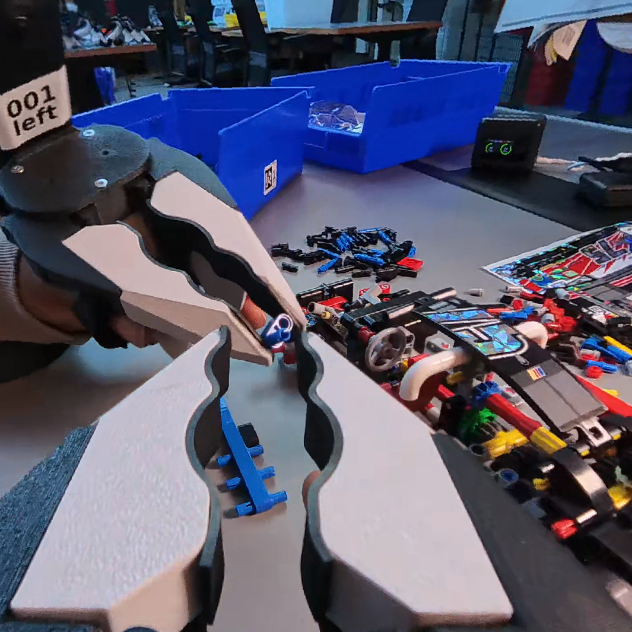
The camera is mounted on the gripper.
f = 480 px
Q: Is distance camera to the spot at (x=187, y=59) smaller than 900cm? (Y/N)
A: Y
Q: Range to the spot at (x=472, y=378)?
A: 21.6cm
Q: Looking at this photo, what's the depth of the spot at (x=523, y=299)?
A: 37.7cm
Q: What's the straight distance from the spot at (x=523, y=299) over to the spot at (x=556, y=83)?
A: 529.8cm
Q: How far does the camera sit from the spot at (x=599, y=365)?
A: 29.7cm
